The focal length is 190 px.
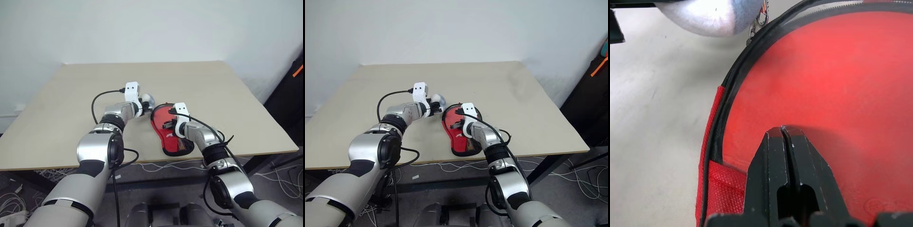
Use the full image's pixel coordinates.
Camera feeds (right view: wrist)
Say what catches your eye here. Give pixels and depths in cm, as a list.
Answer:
- paddle (836,90): 11.0 cm

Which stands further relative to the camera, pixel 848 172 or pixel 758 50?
pixel 758 50

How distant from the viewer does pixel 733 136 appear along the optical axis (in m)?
0.11

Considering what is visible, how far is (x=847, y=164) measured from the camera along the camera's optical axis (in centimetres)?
9.1

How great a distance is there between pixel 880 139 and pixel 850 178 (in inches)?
1.00

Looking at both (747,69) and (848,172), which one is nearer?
(848,172)

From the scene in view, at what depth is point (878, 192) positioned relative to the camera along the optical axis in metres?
0.08

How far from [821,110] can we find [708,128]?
67 millimetres

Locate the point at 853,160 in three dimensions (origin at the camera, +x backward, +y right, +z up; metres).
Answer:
(-0.092, 0.046, -0.024)

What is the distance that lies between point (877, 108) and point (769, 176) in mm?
75

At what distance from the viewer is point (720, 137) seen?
0.363ft

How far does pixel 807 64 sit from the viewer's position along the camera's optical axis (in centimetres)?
12.3

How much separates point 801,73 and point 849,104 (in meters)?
0.04

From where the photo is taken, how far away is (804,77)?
11.9cm

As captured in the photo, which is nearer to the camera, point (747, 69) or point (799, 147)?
point (799, 147)

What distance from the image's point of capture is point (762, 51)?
0.430 ft

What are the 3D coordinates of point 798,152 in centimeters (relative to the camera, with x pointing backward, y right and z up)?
(-7.2, 1.5, -1.5)

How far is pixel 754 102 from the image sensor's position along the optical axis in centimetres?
11.8
